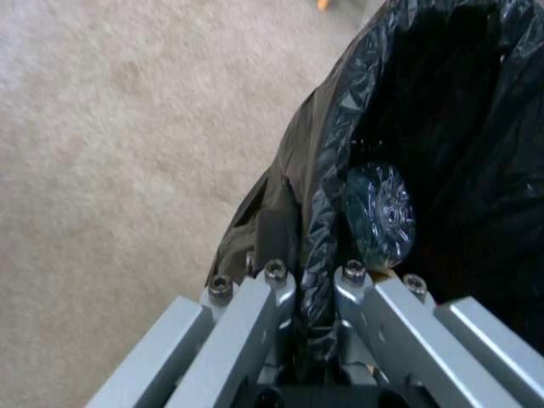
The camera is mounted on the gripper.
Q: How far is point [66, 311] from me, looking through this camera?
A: 375 mm
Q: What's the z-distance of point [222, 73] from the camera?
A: 646 mm
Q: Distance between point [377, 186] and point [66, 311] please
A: 418 mm
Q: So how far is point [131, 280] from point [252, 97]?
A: 399 mm
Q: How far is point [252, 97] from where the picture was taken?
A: 653 mm
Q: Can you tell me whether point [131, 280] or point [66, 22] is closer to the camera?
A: Point [131, 280]
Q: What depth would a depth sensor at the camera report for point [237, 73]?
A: 664 mm
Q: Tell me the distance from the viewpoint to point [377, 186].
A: 175 mm
